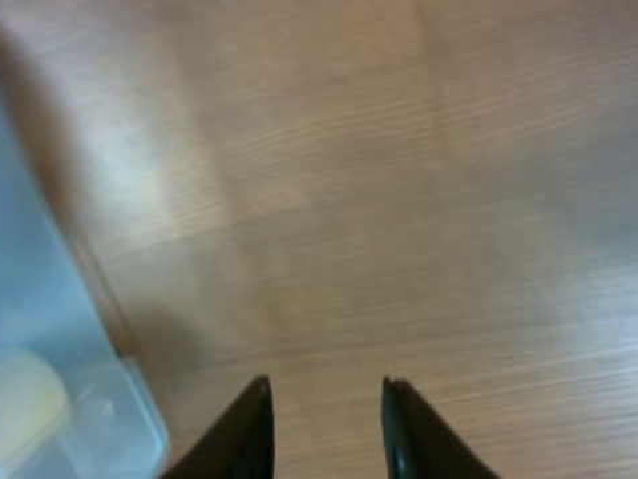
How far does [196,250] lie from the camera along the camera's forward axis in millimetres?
241

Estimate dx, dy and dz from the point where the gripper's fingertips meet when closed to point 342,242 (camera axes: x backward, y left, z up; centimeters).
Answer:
(-13.1, -0.8, 3.3)

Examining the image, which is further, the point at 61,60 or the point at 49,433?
the point at 49,433

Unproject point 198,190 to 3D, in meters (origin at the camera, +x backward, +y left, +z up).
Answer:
(-0.230, 0.063, 0.026)

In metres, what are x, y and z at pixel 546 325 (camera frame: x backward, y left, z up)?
(-0.220, -0.120, -0.045)

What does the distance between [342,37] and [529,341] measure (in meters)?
0.181

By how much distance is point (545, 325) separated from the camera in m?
0.220

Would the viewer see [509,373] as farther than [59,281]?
No

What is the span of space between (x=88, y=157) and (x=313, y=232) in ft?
0.417

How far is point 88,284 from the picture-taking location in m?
0.258

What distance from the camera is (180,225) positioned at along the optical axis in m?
0.238

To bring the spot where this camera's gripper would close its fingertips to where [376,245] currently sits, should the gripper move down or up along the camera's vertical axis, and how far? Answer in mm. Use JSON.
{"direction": "up", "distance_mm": 31}

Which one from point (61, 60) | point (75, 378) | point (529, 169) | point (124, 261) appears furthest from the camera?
point (75, 378)

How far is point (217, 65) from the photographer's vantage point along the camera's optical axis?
0.211m

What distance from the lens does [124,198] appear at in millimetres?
239

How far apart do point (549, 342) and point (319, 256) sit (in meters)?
0.131

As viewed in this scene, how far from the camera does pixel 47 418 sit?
0.256 metres

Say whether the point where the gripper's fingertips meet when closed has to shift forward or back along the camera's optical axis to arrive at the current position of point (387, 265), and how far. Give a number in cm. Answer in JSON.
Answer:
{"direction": "forward", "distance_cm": 13.0}

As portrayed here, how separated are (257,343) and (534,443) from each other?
170 millimetres

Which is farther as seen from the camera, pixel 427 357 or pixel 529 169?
pixel 427 357

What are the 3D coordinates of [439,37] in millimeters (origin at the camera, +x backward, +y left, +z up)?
(-191, -55, 91)

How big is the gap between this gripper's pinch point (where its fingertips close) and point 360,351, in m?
0.151

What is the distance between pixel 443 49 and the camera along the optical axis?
19.2 cm

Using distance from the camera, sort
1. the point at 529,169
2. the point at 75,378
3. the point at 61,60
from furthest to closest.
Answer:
the point at 75,378 → the point at 61,60 → the point at 529,169

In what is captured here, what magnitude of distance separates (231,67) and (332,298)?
0.421ft

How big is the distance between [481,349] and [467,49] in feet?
0.499

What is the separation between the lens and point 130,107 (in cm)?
22.4
